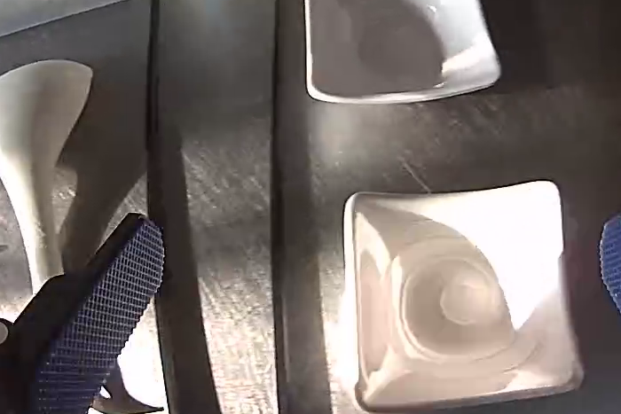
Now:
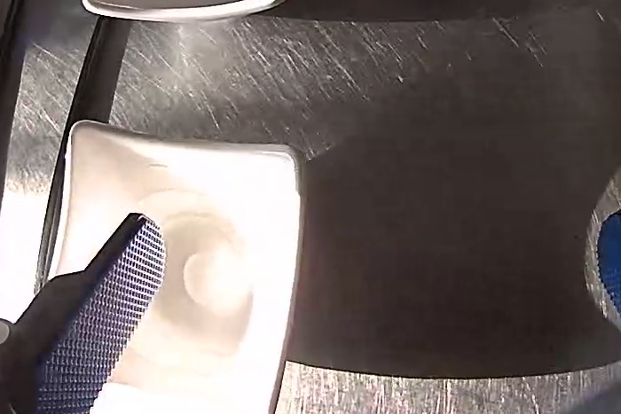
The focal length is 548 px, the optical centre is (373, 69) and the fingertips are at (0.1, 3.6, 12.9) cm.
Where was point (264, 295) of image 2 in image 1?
[523, 296]
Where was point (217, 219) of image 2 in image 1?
[465, 254]
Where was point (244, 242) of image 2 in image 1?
[488, 265]
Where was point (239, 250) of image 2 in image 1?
[486, 274]
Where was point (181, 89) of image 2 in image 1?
[384, 158]
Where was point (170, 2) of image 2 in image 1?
[387, 88]
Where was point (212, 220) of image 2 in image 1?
[459, 256]
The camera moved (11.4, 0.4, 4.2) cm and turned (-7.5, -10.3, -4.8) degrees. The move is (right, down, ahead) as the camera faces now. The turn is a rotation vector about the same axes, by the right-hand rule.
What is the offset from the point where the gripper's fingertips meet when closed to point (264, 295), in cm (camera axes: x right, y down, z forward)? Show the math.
Match in image 1: (523, 296)
Lens distortion: noticeable, but triangulation still works here
Corrected for the turn = (523, 296) rotated by (7.5, 10.3, 4.8) degrees = (608, 243)
Parallax in x = 608 - 264 = 344 px
Pixels from centre = 608 - 373 = 235 px
Depth = (focal length * move right - pixels from centre * move ahead) / parallax = (548 * 11.4 - 235 * 4.2) / 344 = (6247.2 - 987) / 344 = 5260.2 / 344 = 15.3 cm
Right of the camera ≈ -3.3 cm
Down from the camera ≈ 6.8 cm
Offset = (right, down, depth) - fingertips = (-3.3, 6.8, 15.3) - (0.1, 3.6, 12.9) = (-3.4, 3.2, 2.4) cm
Between the fingers? no
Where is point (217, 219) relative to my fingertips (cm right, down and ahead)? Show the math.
Match in image 1: (465, 254)
Lens distortion: small
Corrected for the turn = (465, 254) rotated by (7.5, 10.3, 4.8) degrees = (552, 194)
Parallax in x = 552 - 217 = 335 px
Pixels from centre = 552 - 373 = 179 px
Depth = (focal length * move right - pixels from centre * move ahead) / parallax = (548 * 11.4 - 179 * 4.2) / 335 = (6247.2 - 751.8) / 335 = 5495.4 / 335 = 16.4 cm
Right of the camera ≈ -4.9 cm
Down from the camera ≈ 4.8 cm
Offset = (right, down, depth) - fingertips = (-4.9, 4.8, 16.4) - (0.1, 3.6, 12.9) = (-5.0, 1.2, 3.5) cm
Between the fingers? no
